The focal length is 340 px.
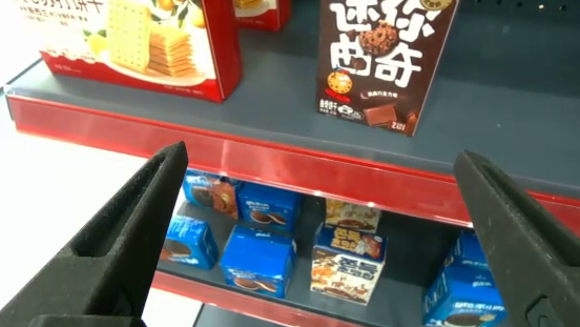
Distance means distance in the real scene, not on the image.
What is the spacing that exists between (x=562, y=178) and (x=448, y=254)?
0.40m

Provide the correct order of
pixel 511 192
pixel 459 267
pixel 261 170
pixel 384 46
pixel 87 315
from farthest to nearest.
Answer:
pixel 459 267
pixel 261 170
pixel 384 46
pixel 511 192
pixel 87 315

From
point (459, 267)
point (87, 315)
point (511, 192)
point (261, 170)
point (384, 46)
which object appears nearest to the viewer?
point (87, 315)

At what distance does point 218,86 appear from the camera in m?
0.30

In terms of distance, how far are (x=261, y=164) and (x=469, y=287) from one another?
36.6 cm

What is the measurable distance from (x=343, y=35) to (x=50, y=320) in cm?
23.2

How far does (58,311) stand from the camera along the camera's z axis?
6.6 centimetres

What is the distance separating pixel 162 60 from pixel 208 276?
1.360 feet

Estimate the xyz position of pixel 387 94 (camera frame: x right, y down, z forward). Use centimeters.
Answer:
(7.5, -5.3, 26.5)

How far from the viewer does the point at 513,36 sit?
15.72 inches

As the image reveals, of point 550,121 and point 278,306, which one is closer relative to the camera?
point 550,121

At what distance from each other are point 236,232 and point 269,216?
0.280 ft

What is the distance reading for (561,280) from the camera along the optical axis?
0.07 metres

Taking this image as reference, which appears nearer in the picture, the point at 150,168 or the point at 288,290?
the point at 150,168

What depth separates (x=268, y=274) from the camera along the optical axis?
0.53 meters

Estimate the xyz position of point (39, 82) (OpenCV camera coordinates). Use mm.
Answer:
(-239, -77, 330)

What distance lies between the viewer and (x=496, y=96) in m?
0.32

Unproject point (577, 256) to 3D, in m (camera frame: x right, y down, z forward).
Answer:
(0.068, 0.022, 0.079)

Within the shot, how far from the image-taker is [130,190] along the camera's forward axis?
0.318 feet

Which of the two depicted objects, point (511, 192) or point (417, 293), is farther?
point (417, 293)

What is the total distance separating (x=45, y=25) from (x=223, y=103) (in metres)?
0.17

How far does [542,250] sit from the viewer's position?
0.08 meters

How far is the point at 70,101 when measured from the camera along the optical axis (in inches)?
12.57
